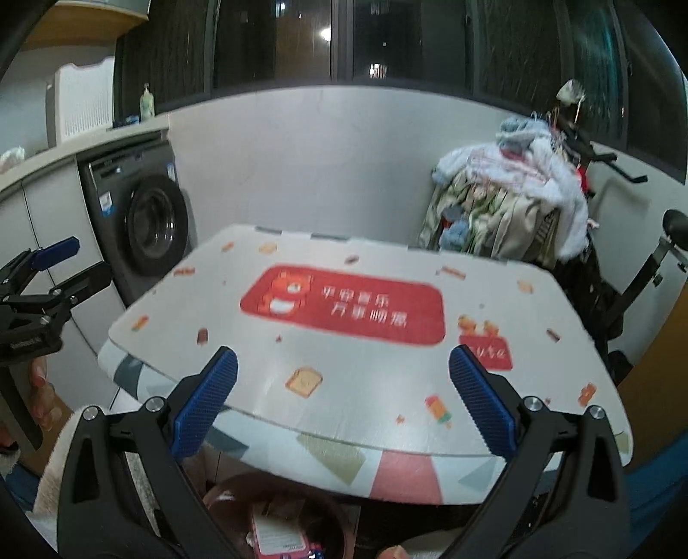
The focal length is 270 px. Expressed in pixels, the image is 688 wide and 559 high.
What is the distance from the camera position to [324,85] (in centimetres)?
100.7

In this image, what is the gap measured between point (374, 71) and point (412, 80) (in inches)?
8.10

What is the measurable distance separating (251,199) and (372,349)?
114.7cm

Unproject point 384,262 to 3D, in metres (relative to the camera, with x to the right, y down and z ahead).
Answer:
(0.093, -0.029, 0.611)

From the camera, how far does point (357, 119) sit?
1.084 m

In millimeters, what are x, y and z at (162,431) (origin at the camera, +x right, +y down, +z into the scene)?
(-54, 46, 54)

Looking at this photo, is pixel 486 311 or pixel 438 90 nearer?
pixel 486 311

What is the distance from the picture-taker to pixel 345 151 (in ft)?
3.828

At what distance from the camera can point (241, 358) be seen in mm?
370

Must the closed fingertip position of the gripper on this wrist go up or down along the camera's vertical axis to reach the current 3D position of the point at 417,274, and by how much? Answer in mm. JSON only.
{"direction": "up", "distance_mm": 38}

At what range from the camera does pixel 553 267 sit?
2.507 feet

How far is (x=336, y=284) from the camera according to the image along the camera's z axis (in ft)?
1.764

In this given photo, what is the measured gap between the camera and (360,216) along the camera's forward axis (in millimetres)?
1350

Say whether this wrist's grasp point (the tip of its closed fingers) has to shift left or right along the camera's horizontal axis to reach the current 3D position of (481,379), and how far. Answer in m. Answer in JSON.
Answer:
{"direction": "right", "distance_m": 0.049}

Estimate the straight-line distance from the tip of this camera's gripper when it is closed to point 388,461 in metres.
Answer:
0.218

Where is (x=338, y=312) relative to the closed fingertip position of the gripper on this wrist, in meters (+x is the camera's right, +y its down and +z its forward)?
(-0.011, 0.029, 0.337)

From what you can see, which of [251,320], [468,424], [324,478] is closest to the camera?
[324,478]

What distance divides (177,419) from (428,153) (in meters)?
1.365

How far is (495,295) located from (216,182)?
133.7 centimetres

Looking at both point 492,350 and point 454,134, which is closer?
point 492,350

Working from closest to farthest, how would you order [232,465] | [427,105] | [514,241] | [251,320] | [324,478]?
1. [324,478]
2. [251,320]
3. [232,465]
4. [514,241]
5. [427,105]

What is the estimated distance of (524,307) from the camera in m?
0.464

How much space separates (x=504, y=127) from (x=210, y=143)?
4.796ft

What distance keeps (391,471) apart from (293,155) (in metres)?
1.263

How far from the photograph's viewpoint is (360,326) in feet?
1.430

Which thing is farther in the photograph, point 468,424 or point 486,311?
point 486,311

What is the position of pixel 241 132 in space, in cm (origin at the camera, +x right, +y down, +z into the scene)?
(-50.5, -69.7, 108.4)
